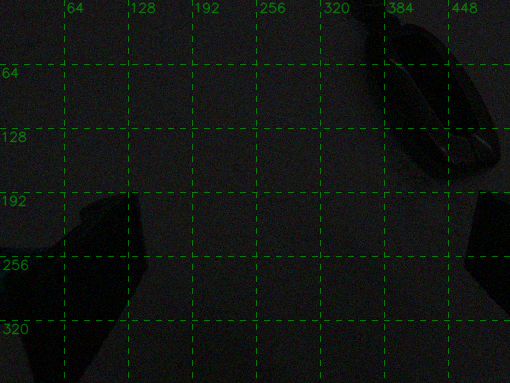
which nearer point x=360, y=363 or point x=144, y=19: point x=360, y=363
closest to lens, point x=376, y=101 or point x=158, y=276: point x=158, y=276
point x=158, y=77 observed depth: 18.6 centimetres
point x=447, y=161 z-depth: 13.2 centimetres
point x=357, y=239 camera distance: 13.2 centimetres
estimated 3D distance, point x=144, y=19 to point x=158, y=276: 16.2 centimetres
